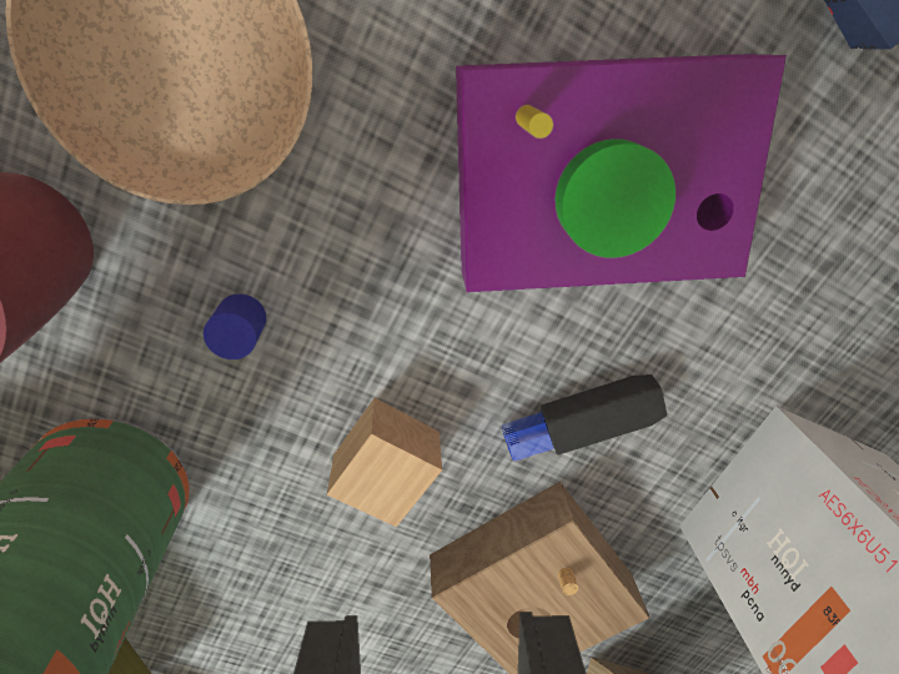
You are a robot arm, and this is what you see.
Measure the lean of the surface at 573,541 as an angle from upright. 90°.
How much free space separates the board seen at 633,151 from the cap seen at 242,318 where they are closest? 63 millimeters.
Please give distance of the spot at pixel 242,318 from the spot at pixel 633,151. 116 millimeters.
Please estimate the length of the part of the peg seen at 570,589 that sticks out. 7 millimeters.
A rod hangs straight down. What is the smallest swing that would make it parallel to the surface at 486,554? 0°.
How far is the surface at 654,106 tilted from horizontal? 0°.
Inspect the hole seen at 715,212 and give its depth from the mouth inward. 12 millimeters.
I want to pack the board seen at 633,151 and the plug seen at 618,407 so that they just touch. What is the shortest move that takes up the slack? 41 millimeters.
